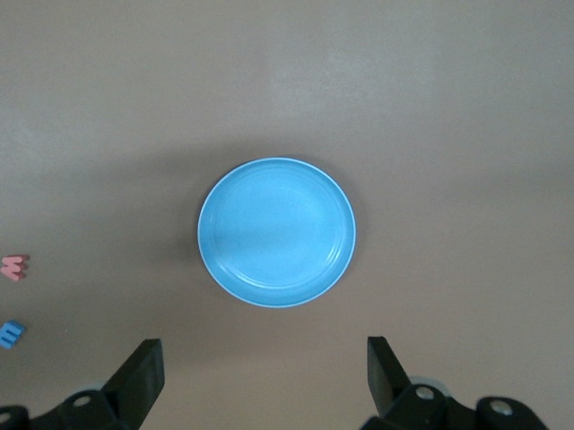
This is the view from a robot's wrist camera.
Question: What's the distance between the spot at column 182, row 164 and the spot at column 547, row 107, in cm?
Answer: approx 46.0 centimetres

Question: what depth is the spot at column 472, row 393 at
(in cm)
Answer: Maybe 53.8 centimetres.

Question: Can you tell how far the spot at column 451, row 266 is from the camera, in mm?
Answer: 480 millimetres, roughly.

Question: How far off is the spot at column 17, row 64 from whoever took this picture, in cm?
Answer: I'd estimate 39.7 centimetres.

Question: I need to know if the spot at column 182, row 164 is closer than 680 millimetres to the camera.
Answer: Yep.

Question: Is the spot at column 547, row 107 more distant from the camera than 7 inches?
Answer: Yep.

